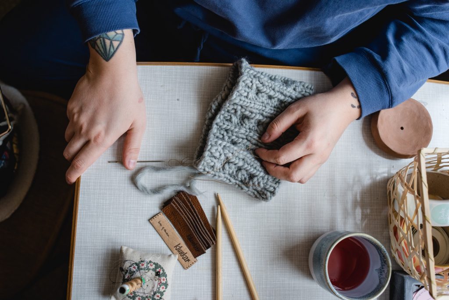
> What would you say the width of the terracotta ceramic lid is? I need it in millimeters. Tell me briefly.
About 86 millimetres.
> How long is the gray knitted headband @ x=238, y=133, as best you can tell? I need it in millimeters. Tell me briefly.
close to 206 millimetres
> How far from the camera would you say the terracotta ceramic lid is? I need it in millimeters. Tell me briefly.
Close to 545 millimetres.
